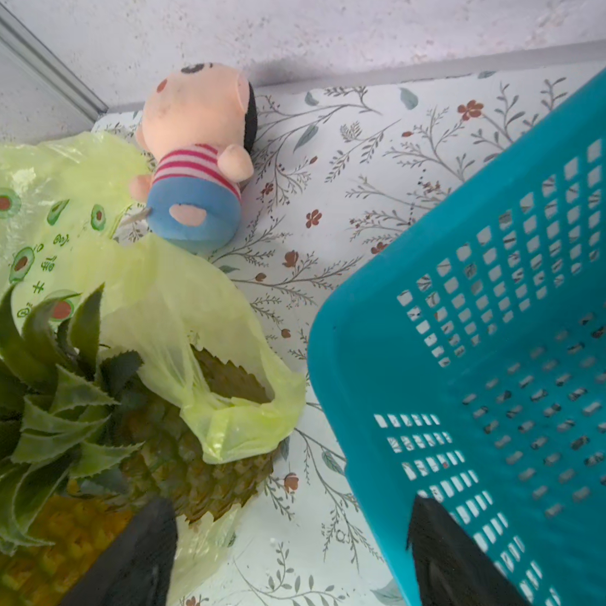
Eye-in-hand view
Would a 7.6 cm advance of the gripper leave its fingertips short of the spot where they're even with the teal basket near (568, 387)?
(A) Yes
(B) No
(A) Yes
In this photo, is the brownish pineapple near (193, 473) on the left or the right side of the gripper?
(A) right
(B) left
(B) left
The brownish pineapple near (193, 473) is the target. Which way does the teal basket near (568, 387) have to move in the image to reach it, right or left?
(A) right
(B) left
(B) left
